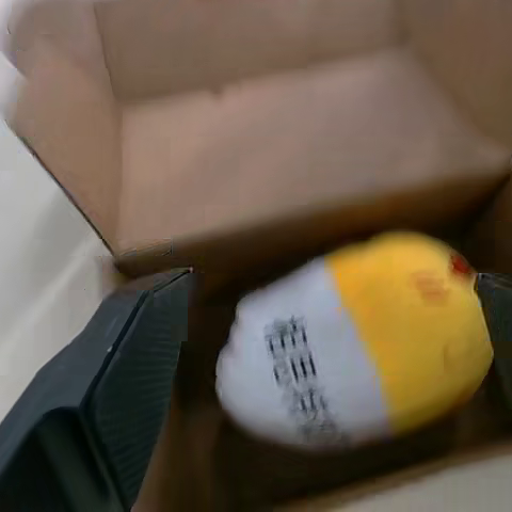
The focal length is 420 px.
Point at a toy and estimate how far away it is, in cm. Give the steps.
Position in the image: (394, 331)
Edge pixels: (321, 257), (379, 439)
Apparent size = √((379 − 321)² + (439 − 257)²) = 191 px
Actual size ≈ 6.5 cm
Depth = focal length × actual size / apparent size = 420 × 6.5 / 191 = 14.3 cm
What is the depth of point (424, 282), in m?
0.140
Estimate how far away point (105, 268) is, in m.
0.152
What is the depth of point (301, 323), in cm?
14.0
